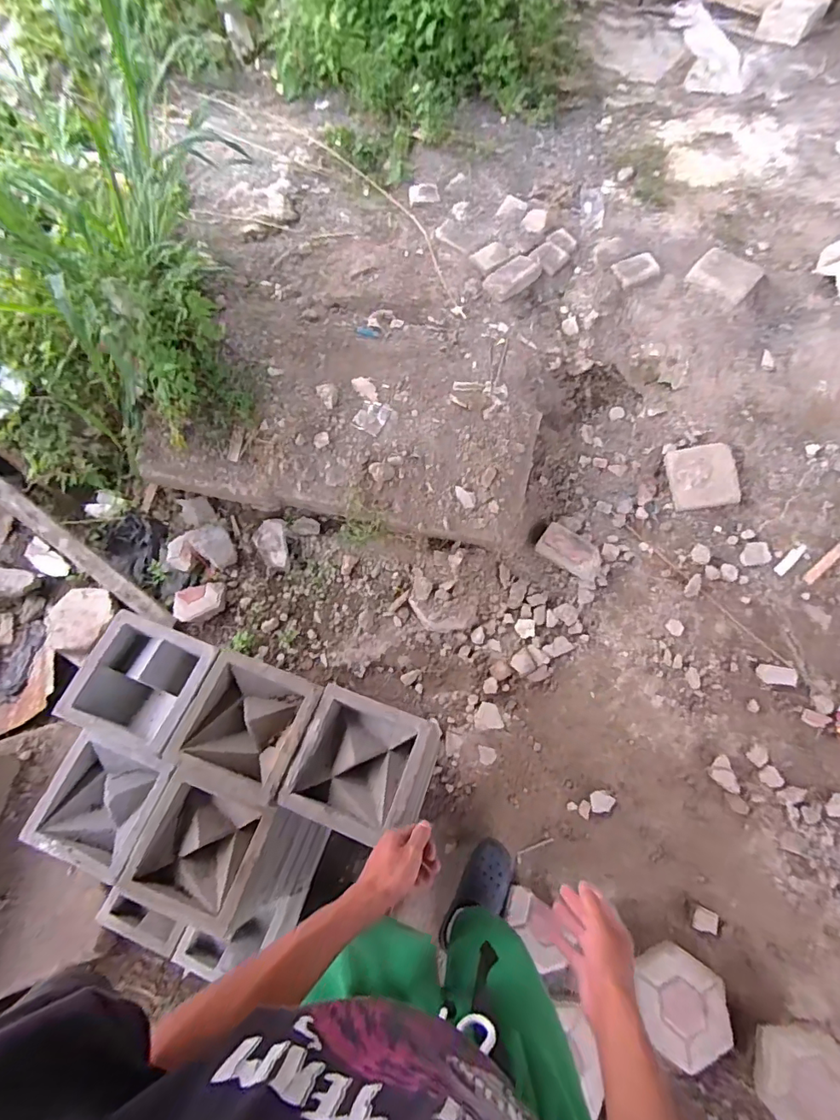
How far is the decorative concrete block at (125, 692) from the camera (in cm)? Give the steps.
Opposite edges: (169, 628), (105, 741)
Real size ≈ 22.6 cm
Size in pixels = √((169 − 105)² + (741 − 628)²) = 130 px
Focal length ≈ 490 px
Depth = focal length × real size / size in pixels = 490 × 22.6 / 130 = 85.2 cm
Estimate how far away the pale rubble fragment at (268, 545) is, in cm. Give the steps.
Opposite edges: (267, 519), (273, 571)
Real size ≈ 17.2 cm
Size in pixels = √((273 − 267)² + (571 − 519)²) = 52 px
Depth = focal length × real size / size in pixels = 490 × 17.2 / 52 = 162.1 cm
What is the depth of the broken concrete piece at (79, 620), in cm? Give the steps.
Opposite edges: (44, 619), (111, 619)
Real size ≈ 20.2 cm
Size in pixels = 111 − 44 = 67 px
Depth = focal length × real size / size in pixels = 490 × 20.2 / 67 = 147.7 cm
